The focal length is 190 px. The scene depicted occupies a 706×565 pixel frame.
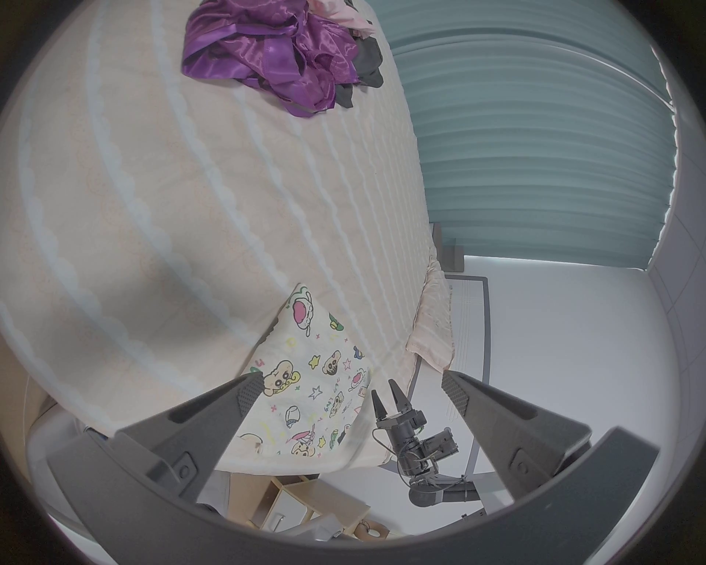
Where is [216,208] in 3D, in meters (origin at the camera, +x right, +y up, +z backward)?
(-0.132, 0.072, -0.153)

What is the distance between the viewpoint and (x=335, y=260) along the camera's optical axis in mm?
330

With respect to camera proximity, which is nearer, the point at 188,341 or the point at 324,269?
the point at 188,341

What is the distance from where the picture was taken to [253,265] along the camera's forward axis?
0.196 m

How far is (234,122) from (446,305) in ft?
4.487

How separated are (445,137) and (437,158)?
0.165 m

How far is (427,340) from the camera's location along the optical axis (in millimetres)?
896

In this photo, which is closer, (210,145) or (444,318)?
(210,145)

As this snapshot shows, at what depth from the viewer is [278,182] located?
21.3 cm

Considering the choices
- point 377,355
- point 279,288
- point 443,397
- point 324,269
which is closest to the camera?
point 279,288

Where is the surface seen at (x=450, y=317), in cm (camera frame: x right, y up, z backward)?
(71.4, -24.9, -127.8)

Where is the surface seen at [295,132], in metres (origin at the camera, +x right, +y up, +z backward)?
(-0.081, 0.215, -0.224)

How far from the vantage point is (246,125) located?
160mm

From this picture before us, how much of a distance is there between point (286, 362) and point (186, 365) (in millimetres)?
107

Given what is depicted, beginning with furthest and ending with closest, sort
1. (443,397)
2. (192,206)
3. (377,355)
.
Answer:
(443,397), (377,355), (192,206)

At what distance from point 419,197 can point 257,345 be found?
1.041m

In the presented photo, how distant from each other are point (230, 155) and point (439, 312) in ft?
3.867

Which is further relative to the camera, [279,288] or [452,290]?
[452,290]

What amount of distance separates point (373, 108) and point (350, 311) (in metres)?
0.567

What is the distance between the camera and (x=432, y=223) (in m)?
1.633

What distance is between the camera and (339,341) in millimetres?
314

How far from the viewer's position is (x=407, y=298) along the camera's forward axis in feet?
2.542

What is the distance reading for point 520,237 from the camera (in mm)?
1286
